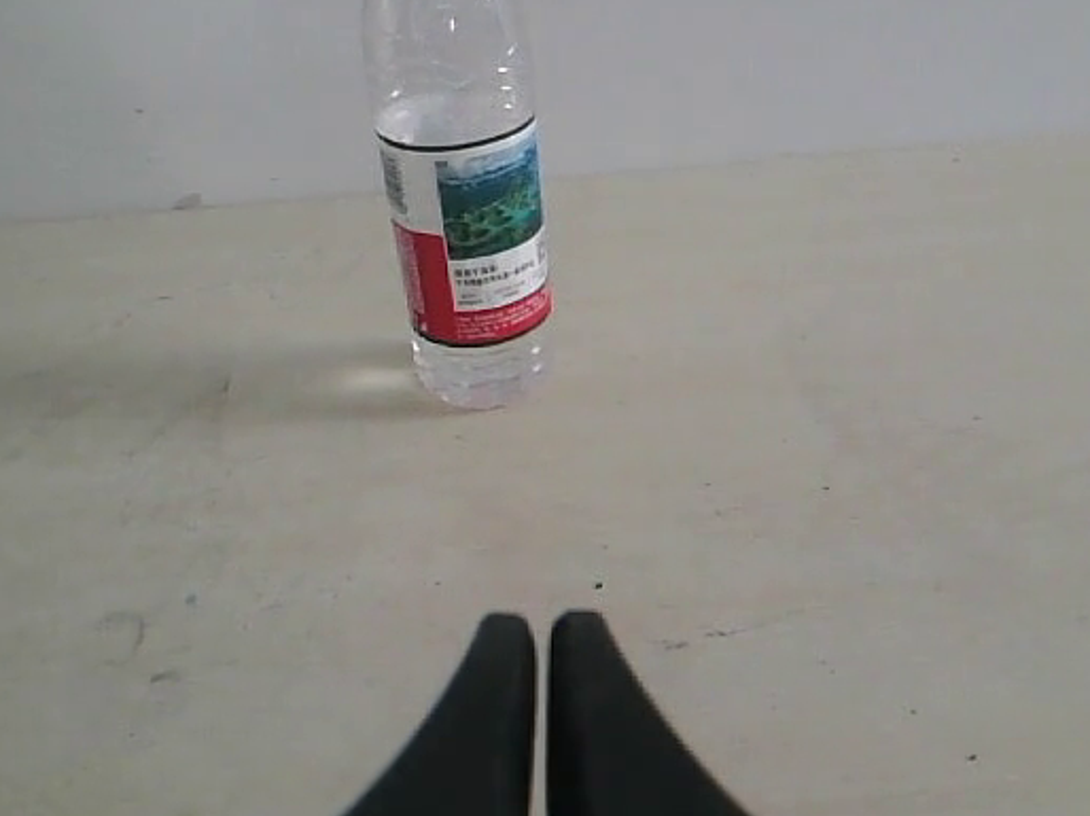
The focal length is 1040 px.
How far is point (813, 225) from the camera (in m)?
0.599
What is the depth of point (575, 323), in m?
0.530
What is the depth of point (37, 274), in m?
0.624
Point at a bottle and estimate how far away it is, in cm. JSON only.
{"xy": [446, 62], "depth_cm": 39.5}
